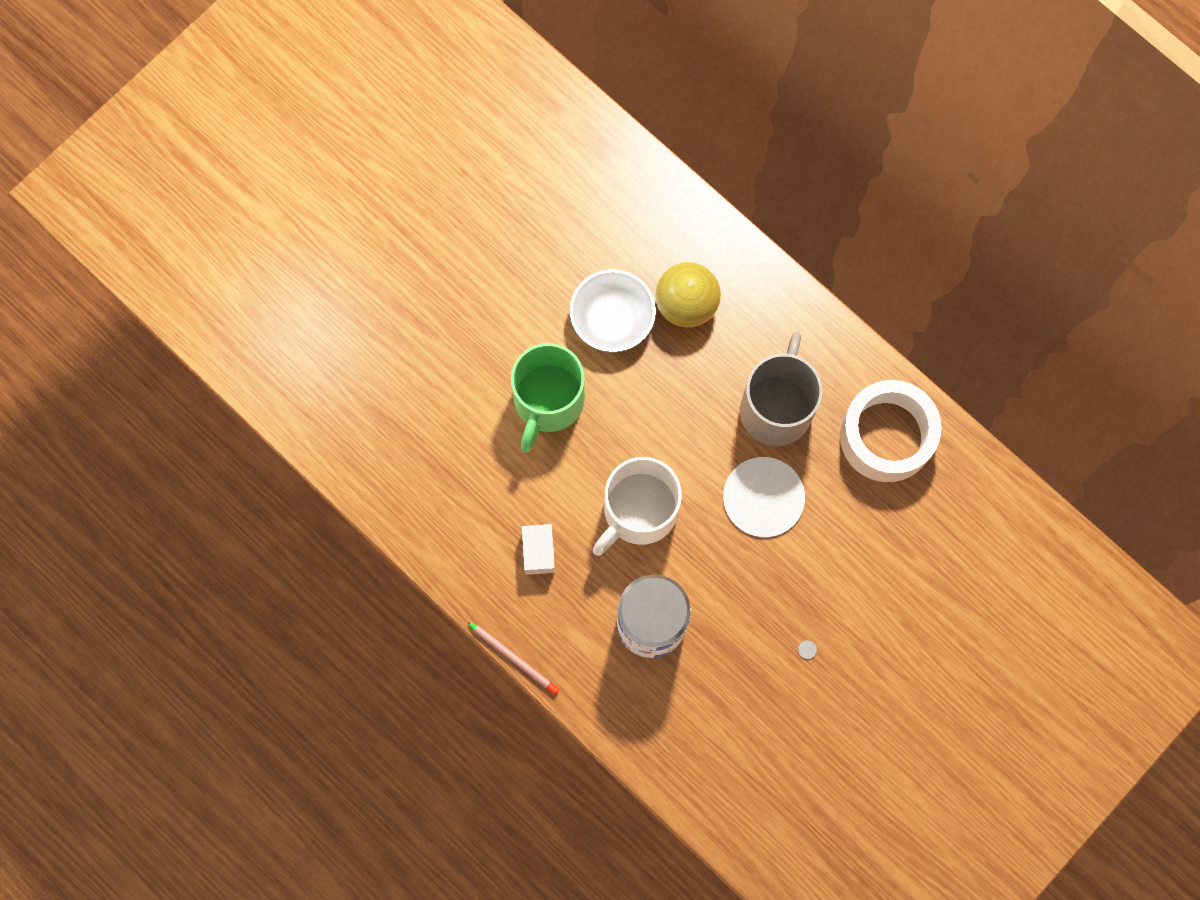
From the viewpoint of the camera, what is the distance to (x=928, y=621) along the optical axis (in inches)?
77.60

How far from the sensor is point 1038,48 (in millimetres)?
1770

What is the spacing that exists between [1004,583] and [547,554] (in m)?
0.494

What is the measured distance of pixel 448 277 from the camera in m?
2.055

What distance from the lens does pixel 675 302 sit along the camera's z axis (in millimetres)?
1983

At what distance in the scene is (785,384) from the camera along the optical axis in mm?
2024

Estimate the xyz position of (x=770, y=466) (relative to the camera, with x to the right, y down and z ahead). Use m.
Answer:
(0.186, 0.018, 2.004)

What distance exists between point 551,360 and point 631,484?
0.162m

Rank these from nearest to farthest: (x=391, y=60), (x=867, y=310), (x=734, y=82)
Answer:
(x=391, y=60), (x=734, y=82), (x=867, y=310)

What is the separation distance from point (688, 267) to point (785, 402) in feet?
0.603

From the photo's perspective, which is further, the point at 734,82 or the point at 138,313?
the point at 734,82

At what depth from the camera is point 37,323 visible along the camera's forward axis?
2.989 meters

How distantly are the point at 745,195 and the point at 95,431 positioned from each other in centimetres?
110.9

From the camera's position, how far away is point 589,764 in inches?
111.64

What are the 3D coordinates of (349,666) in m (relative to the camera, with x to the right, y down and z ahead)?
(-0.392, 0.338, 2.868)

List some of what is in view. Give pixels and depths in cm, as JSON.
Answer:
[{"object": "coaster", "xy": [764, 497], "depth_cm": 199.6}, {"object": "pen", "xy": [514, 659], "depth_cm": 195.2}]

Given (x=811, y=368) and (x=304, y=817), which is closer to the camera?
(x=811, y=368)

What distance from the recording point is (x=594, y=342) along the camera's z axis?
2.024m
